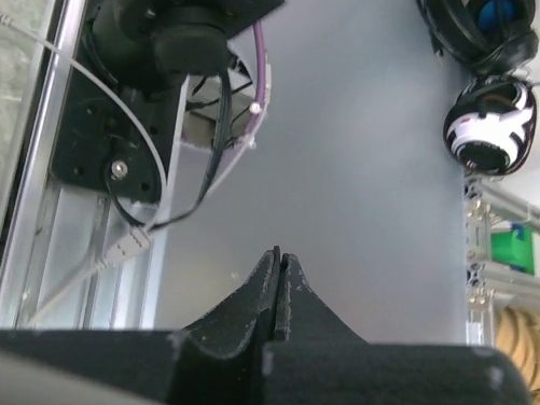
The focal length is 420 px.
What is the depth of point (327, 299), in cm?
38.0
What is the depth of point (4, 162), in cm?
23.6
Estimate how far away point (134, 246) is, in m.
0.263
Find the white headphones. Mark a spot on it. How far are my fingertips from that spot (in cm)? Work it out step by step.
Where the fingertips would meet: pixel (283, 262), depth ≈ 14.9 cm
White headphones: pixel (489, 127), depth ≈ 49.6 cm
Forward = object depth − fingertip depth = 49.6 − 14.9 = 34.7 cm
Right of the fingertips ≈ 23.0 cm
Down from the fingertips ≈ -11.7 cm
Total distance = √(forward² + right² + down²) = √(34.7² + 23.0² + (-11.7)²) = 43.2 cm
